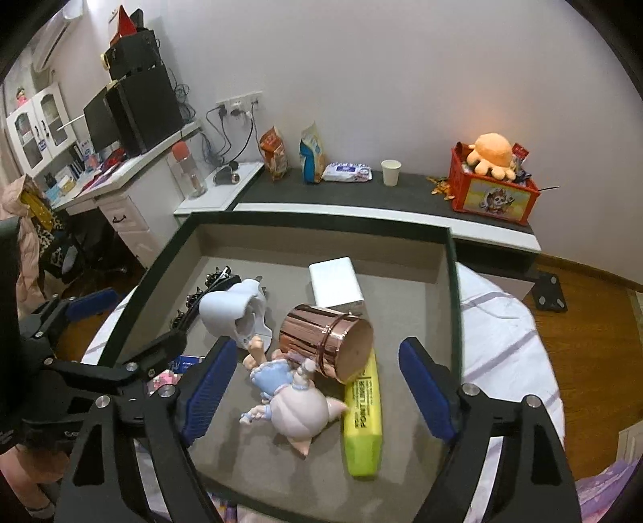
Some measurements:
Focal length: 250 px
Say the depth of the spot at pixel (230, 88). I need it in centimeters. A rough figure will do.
81 cm.
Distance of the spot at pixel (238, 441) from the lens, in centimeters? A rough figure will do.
16 cm.
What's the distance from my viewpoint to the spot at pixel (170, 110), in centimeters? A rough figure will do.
78 cm.
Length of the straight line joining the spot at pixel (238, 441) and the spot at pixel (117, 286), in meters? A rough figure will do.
1.81 m.
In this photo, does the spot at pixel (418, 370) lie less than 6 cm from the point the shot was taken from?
No.
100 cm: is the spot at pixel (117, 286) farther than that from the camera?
Yes.
